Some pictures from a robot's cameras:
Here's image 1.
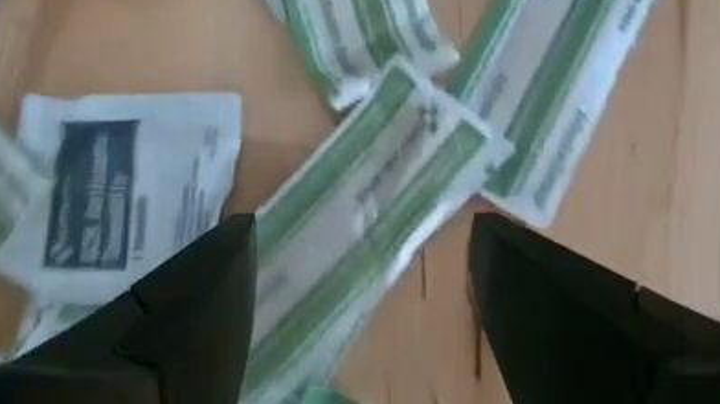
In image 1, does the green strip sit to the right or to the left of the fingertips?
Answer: Right.
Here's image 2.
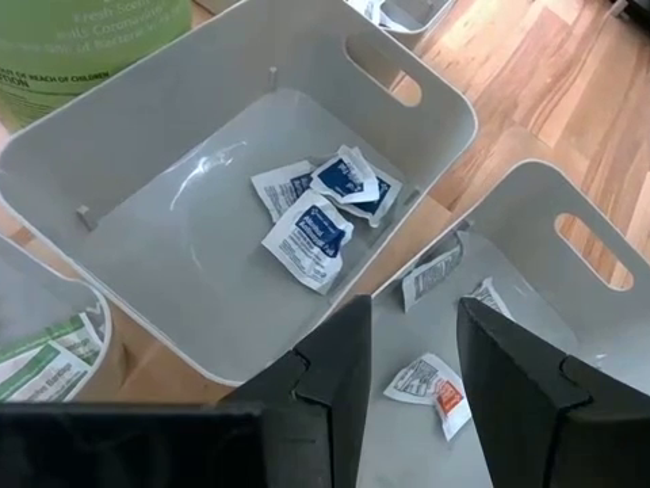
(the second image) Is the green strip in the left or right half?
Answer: Left.
